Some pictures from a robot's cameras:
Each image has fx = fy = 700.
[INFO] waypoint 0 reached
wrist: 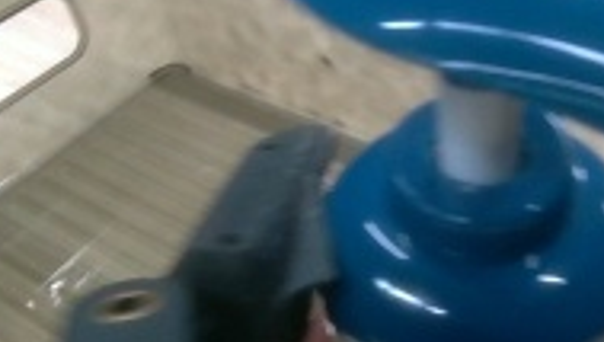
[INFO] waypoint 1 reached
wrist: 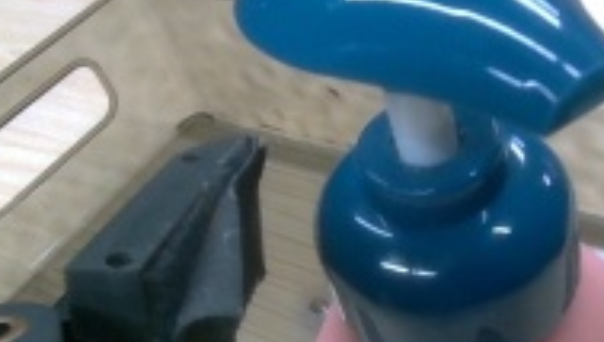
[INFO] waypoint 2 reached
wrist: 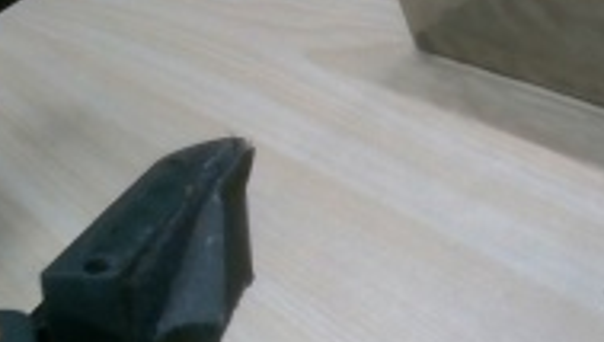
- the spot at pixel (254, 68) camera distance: 34.4 cm
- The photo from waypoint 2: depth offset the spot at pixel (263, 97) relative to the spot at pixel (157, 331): 24.8 cm
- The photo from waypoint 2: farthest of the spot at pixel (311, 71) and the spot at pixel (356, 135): the spot at pixel (311, 71)
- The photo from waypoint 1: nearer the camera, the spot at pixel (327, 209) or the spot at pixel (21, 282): the spot at pixel (327, 209)
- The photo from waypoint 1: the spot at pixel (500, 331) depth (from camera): 9.1 cm
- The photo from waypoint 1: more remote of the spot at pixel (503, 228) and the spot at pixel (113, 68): the spot at pixel (113, 68)
